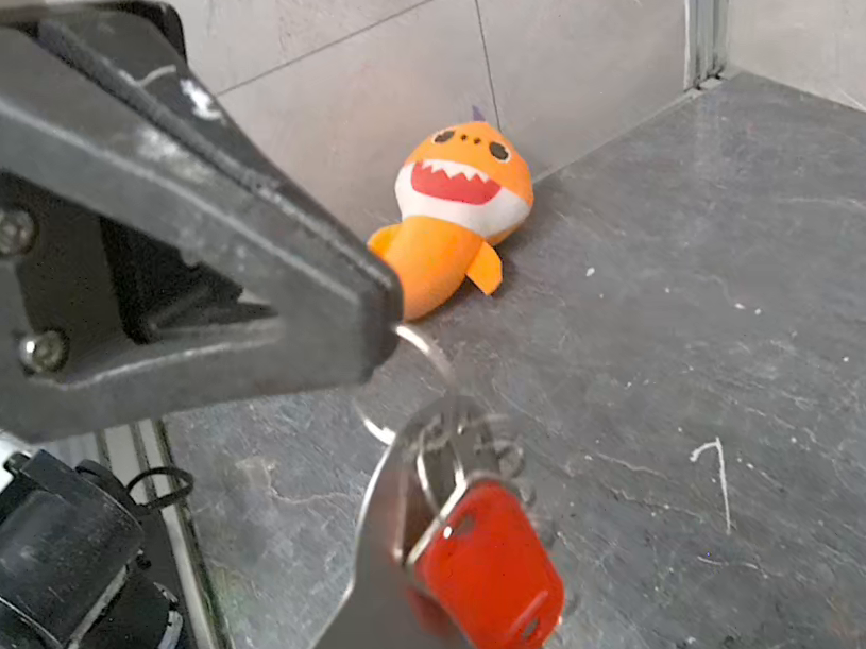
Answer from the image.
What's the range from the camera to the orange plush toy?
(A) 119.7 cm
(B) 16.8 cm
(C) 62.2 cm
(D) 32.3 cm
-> C
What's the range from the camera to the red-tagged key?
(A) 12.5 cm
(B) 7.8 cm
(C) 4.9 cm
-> A
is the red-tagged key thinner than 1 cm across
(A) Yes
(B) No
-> B
